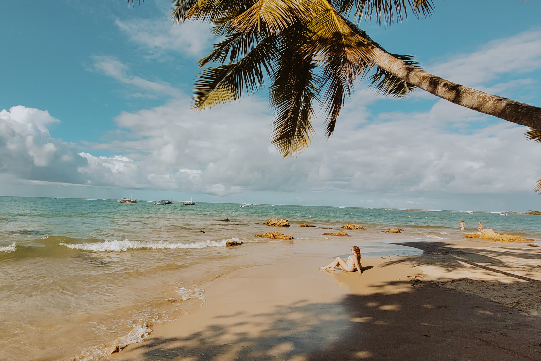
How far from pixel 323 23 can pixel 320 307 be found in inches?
201

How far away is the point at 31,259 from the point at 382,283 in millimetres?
10956

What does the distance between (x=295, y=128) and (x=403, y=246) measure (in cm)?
969

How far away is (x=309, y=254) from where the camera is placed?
10203mm

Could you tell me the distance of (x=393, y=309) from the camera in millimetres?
4273

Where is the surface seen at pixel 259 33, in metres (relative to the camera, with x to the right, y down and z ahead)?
(-0.25, -3.17, 5.50)

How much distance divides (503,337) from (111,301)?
631 centimetres

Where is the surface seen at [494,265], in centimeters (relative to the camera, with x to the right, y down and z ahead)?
(673, 254, 768)

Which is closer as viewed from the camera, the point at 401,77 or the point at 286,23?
the point at 401,77

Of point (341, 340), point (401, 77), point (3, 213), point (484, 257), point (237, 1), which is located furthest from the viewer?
point (3, 213)

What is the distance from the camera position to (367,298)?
5.00 metres

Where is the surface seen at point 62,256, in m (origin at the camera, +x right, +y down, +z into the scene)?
(-7.39, 2.69, 9.07)

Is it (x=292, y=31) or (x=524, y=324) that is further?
(x=292, y=31)

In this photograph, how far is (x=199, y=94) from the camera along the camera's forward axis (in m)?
7.31

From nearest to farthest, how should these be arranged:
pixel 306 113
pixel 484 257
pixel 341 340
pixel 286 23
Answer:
pixel 341 340 → pixel 286 23 → pixel 306 113 → pixel 484 257

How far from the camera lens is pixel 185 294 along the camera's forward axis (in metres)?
5.46

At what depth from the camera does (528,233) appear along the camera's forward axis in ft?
84.7

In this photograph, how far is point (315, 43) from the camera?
4949 mm

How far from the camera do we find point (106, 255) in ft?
31.3

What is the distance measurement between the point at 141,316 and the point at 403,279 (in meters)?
5.74

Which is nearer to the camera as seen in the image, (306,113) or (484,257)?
(306,113)

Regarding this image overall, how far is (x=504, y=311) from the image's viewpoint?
12.7 feet

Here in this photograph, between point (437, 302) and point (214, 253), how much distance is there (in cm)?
796
